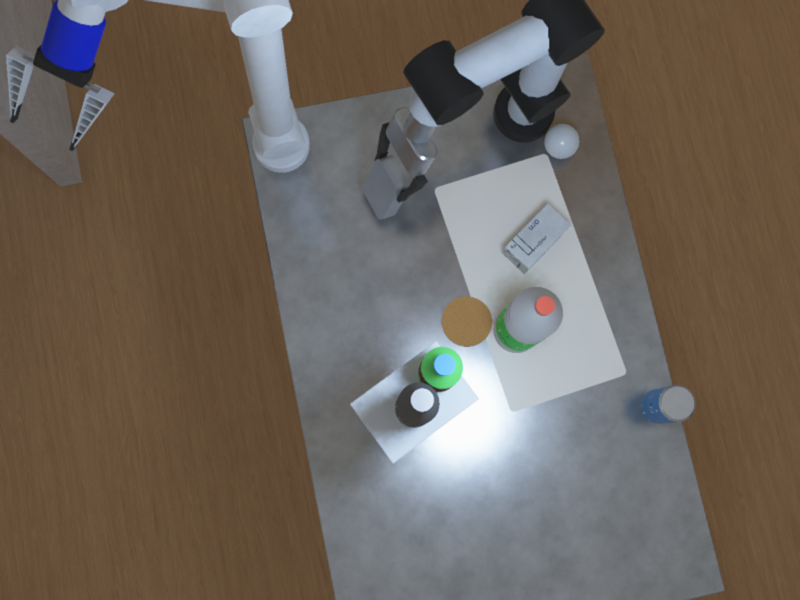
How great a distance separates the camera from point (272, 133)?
1.734m

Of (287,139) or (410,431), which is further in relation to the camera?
(287,139)

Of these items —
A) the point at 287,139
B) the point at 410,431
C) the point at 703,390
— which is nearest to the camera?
the point at 410,431

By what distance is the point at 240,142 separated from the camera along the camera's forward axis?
112.74 inches

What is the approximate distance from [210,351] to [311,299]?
0.989 meters

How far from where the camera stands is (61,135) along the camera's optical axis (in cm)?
269.7

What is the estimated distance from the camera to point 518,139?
1.902m

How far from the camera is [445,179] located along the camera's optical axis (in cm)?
190.4

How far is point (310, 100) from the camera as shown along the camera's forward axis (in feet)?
9.485

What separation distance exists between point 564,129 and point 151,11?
1590 mm

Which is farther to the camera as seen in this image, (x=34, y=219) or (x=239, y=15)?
(x=34, y=219)

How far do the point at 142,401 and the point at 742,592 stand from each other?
1756 millimetres

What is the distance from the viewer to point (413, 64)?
59.63 inches

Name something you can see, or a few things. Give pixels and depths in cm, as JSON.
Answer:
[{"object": "can", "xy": [668, 404], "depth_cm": 172.6}, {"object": "box", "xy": [535, 238], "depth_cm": 183.4}]

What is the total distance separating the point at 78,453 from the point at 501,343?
1.439m

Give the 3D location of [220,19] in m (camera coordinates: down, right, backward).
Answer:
(-0.841, -0.538, -2.922)

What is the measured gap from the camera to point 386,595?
177.6cm

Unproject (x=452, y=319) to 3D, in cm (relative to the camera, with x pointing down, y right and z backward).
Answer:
(3.7, 10.0, -185.6)
